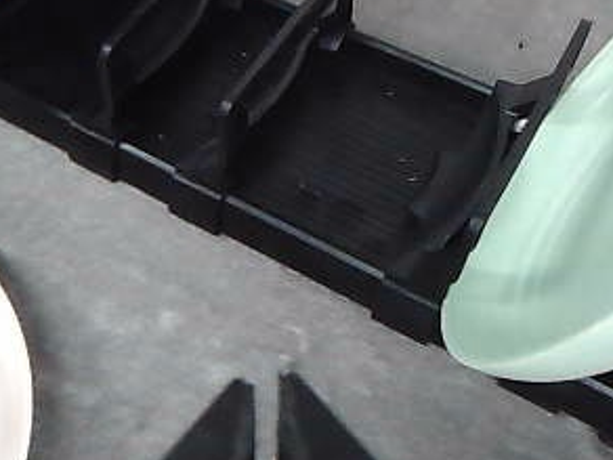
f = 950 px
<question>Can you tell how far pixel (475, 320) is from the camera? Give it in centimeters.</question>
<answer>~31.7 cm</answer>
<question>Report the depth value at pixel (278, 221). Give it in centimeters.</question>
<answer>~36.2 cm</answer>
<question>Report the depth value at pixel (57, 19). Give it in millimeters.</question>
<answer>~425 mm</answer>
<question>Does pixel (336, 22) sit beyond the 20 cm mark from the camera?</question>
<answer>yes</answer>
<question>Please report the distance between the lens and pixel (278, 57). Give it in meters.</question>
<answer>~0.354 m</answer>
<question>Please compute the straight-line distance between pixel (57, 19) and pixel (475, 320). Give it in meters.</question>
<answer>~0.236 m</answer>
